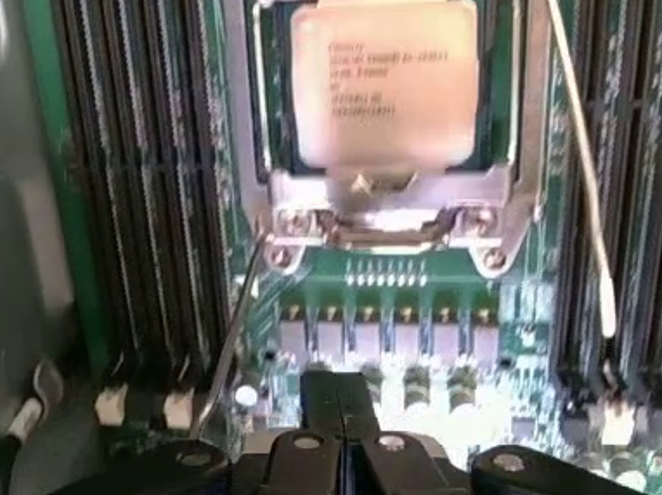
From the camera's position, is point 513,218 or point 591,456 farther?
point 591,456

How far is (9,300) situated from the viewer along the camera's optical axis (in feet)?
0.57

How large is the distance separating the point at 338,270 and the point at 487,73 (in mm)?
64

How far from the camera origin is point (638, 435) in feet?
0.60

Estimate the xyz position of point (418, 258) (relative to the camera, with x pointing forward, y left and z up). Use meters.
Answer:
(0.184, -0.023, -0.003)

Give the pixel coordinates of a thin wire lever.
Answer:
(583, 137)

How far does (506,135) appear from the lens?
16.6cm

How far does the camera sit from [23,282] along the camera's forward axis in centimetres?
18.1

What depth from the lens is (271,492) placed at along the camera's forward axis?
94 mm

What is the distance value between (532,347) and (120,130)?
0.410 feet

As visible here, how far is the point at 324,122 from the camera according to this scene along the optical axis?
0.534 feet

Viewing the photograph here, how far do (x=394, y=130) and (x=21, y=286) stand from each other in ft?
0.35

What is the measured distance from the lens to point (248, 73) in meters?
0.17

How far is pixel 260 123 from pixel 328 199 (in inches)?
1.01

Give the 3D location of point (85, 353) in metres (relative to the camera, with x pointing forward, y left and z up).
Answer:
(0.208, 0.076, -0.033)

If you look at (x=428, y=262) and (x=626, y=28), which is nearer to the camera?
(x=626, y=28)

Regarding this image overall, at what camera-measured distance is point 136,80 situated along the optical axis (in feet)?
0.55

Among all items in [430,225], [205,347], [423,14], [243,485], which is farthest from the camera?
[205,347]
